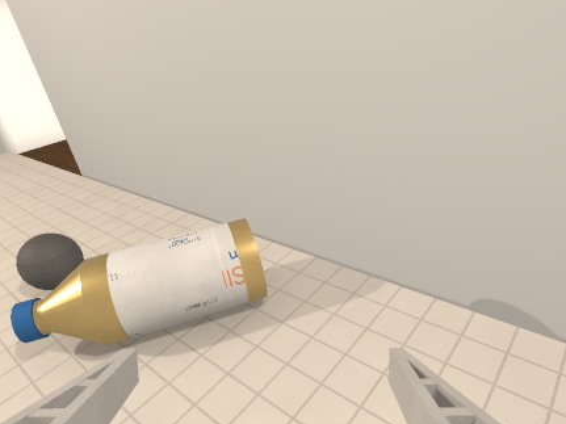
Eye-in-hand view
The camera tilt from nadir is 63°.
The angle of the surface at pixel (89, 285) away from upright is 55°.
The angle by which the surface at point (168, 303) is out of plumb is 6°.
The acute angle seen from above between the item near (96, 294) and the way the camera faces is 77°.
